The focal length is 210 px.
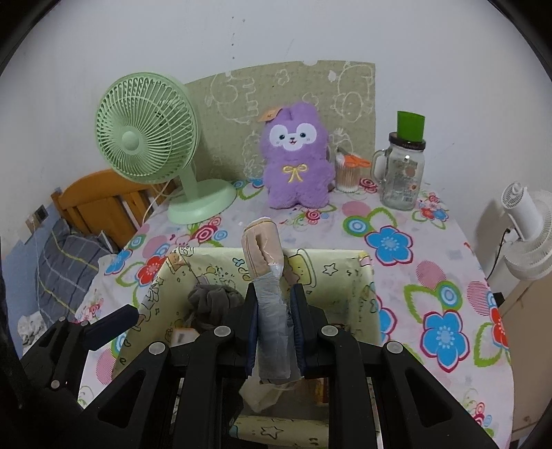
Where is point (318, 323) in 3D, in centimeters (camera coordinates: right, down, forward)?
(1.9, 3.8, 8.6)

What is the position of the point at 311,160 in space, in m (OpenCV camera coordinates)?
(0.067, -0.139, 0.367)

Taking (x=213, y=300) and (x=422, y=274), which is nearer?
(x=213, y=300)

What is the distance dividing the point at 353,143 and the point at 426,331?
41.2 centimetres

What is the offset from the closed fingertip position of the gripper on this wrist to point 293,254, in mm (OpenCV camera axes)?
(15, -21, 58)

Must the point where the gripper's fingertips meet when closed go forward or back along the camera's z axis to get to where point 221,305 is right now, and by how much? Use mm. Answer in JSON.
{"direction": "forward", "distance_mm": 71}

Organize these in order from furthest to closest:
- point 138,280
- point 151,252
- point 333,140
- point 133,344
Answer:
point 333,140 → point 151,252 → point 138,280 → point 133,344

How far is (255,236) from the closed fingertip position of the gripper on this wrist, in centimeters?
3.9

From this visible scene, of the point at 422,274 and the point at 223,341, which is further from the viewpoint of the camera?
the point at 422,274

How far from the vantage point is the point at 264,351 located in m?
0.098

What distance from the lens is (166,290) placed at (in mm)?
187

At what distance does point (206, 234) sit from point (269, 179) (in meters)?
0.159

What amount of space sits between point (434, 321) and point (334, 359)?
0.229 meters

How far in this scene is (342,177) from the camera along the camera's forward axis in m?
0.415

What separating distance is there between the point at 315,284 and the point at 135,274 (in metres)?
0.326

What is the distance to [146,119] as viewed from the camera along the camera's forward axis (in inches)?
9.55

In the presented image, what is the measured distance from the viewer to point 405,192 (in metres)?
0.331

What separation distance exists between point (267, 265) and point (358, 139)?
0.439m

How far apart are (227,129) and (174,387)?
52.0 centimetres

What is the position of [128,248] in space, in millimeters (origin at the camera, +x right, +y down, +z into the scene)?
(-324, 26, 393)

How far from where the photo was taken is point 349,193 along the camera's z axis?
42.8 cm

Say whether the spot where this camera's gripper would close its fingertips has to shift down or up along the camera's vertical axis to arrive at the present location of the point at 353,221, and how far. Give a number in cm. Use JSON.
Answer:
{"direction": "up", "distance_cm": 6.4}

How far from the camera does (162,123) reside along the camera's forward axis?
0.256 metres

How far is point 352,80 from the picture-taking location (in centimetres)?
33.9

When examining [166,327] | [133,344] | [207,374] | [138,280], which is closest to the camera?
[207,374]

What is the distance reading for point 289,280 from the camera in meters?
0.204

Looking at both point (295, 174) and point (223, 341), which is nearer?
point (223, 341)
